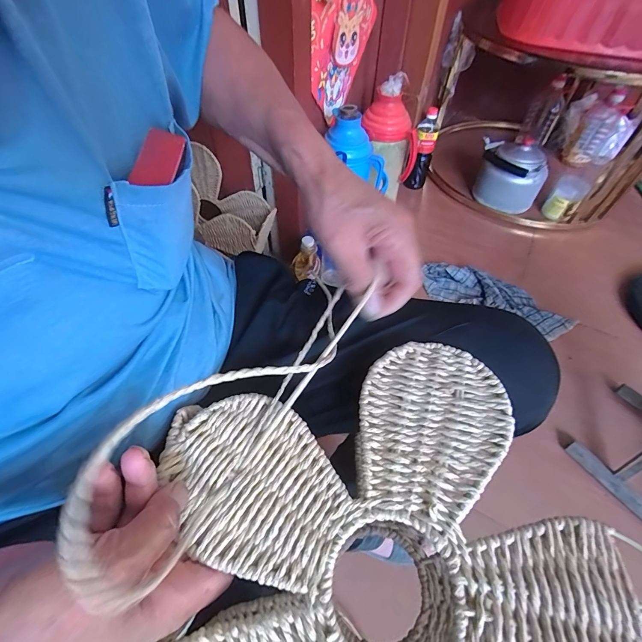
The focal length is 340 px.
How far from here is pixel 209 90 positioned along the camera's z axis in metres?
0.334

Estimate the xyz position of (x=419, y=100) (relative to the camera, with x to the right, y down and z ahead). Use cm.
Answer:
(31.6, -70.6, 109.0)

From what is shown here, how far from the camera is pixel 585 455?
0.688 m

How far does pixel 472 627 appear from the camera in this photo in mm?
194

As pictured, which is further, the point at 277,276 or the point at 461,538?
the point at 277,276

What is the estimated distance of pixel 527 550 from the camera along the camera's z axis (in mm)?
216

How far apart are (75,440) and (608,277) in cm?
138.3

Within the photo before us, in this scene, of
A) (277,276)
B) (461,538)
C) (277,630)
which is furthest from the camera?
(277,276)

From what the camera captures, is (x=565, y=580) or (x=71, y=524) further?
(x=565, y=580)

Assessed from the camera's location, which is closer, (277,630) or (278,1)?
(277,630)

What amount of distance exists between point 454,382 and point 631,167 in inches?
55.65

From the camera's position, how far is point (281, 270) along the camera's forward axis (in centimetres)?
40.7

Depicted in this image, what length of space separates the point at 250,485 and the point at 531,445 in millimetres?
757

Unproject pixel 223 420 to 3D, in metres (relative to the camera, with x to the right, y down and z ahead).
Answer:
(-0.077, 0.078, 0.269)

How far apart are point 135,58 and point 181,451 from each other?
0.868 feet

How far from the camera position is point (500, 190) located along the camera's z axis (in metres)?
1.176

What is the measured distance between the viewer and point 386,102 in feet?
3.122

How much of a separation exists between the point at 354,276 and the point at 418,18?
1031 millimetres

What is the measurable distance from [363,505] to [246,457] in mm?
90

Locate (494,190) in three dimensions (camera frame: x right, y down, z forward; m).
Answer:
(0.609, -0.458, 1.190)

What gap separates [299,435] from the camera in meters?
0.261

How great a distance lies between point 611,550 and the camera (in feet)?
0.700

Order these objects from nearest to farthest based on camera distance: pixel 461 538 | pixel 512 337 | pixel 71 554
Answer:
1. pixel 71 554
2. pixel 461 538
3. pixel 512 337
